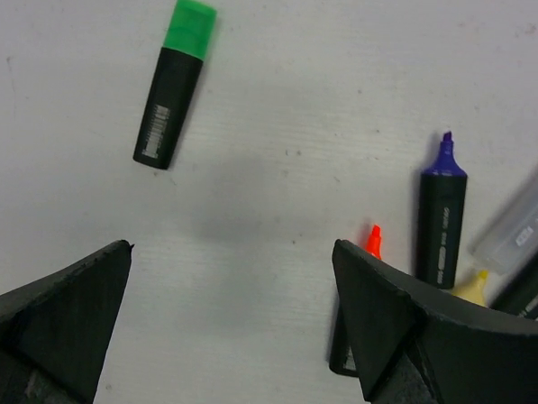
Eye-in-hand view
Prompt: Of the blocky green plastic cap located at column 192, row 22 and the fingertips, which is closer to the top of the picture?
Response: The blocky green plastic cap located at column 192, row 22

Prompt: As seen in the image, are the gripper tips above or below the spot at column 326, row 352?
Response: Above

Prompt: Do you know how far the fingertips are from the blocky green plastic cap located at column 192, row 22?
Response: Roughly 145 millimetres

